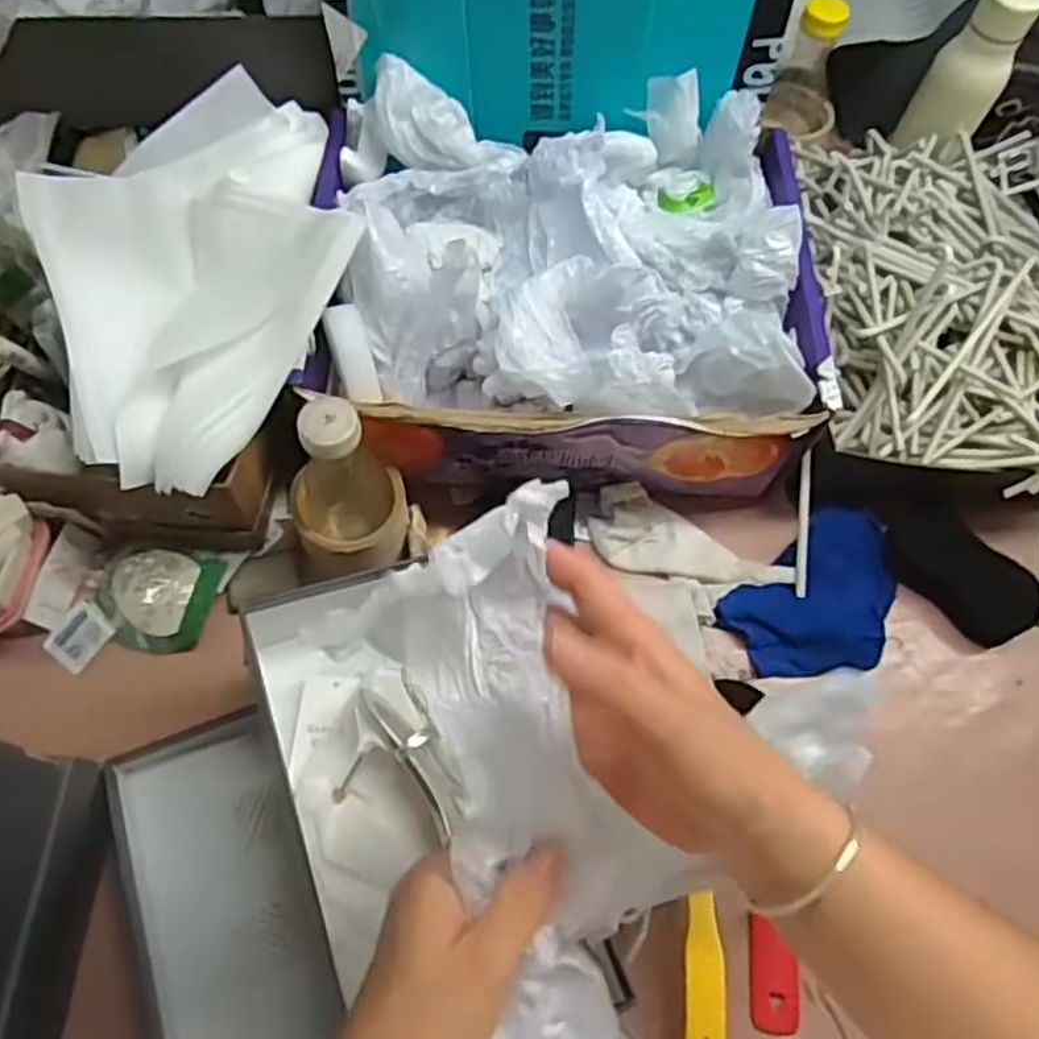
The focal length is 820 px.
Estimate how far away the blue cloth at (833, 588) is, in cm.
67.2
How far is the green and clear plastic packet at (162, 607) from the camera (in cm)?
65.7
